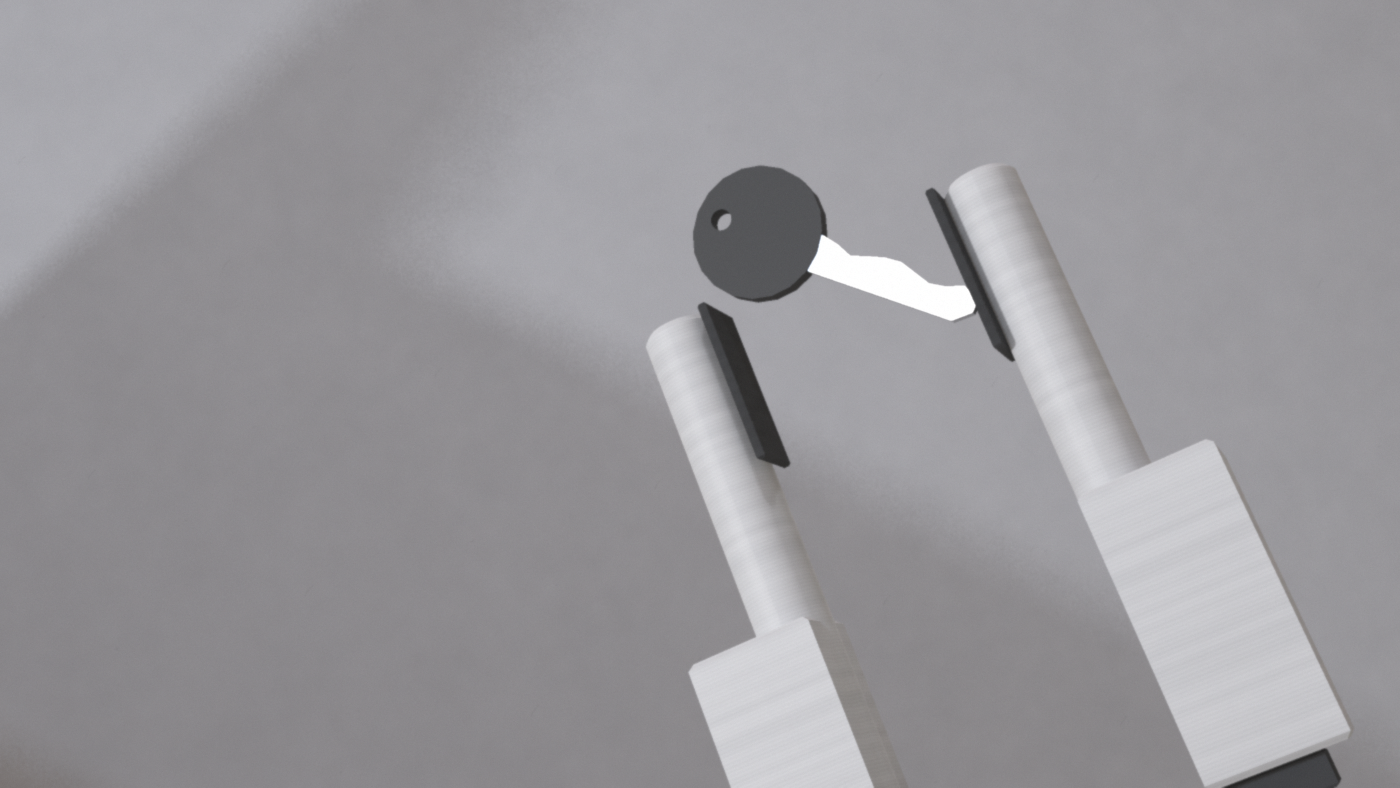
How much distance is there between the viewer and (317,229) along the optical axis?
1.408 metres

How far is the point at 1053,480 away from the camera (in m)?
1.350

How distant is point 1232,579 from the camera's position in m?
0.284

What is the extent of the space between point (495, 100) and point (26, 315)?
15.59 inches

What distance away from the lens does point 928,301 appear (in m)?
0.318

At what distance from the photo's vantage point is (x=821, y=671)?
12.03 inches

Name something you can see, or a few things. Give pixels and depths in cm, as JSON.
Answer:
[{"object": "key", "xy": [797, 248], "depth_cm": 32.8}]

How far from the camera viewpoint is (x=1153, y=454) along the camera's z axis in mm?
1356

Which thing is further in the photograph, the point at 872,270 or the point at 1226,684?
the point at 872,270

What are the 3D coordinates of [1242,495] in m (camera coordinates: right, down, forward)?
(0.089, 0.017, 0.298)

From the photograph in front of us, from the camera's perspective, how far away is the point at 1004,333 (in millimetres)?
311

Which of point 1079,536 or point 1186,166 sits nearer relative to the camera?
point 1079,536

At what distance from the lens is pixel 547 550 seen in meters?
1.333

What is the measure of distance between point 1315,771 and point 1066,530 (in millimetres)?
1075

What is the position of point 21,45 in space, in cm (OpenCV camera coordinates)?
(-54.3, -27.9, 145.4)

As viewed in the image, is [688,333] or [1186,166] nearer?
[688,333]

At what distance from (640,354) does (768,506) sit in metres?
1.062

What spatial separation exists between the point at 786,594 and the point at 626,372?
1.064m
